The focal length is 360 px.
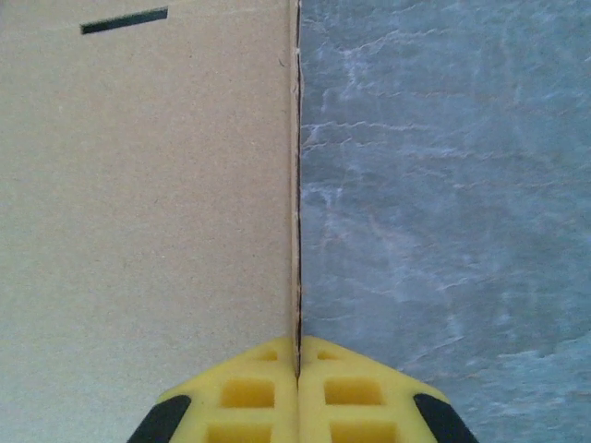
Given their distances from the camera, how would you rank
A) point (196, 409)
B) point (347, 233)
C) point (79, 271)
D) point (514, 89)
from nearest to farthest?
1. point (196, 409)
2. point (79, 271)
3. point (347, 233)
4. point (514, 89)

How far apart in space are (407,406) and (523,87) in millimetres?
197

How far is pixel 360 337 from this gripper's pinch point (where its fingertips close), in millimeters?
78

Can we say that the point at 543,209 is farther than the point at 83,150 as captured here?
Yes

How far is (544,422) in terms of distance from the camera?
16.9 cm

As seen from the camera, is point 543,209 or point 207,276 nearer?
point 207,276

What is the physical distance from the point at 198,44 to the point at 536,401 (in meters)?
0.226

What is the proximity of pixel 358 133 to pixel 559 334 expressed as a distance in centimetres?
14.0

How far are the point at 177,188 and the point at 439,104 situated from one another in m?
0.136

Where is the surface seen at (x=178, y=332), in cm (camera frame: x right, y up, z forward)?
(-4.6, -4.4, 13.8)

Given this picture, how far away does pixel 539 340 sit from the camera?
6.86 inches

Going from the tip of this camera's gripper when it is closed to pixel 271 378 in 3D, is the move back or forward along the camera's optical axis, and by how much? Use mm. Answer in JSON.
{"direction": "back", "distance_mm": 23}

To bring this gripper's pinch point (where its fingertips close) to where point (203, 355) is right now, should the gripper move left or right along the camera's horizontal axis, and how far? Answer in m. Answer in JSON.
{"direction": "left", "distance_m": 0.037}

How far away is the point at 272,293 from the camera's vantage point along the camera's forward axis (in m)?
0.145

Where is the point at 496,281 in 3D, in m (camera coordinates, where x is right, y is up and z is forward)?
(0.097, -0.031, 0.176)

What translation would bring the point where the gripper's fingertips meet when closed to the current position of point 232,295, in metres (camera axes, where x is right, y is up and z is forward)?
(-0.027, 0.005, 0.048)

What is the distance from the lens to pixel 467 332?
0.170 meters

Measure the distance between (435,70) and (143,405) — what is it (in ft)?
0.673

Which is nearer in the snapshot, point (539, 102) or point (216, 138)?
point (216, 138)

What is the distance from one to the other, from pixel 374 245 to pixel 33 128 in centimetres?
15.5

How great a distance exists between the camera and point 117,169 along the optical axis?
0.476 feet

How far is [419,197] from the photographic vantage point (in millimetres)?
176

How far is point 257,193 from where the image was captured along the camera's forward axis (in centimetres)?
15.0

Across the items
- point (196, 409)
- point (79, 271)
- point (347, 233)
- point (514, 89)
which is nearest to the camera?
point (196, 409)

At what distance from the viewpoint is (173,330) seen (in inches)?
5.42

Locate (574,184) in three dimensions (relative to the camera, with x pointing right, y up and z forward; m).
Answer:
(0.146, 0.018, 0.189)

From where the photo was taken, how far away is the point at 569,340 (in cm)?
17.6
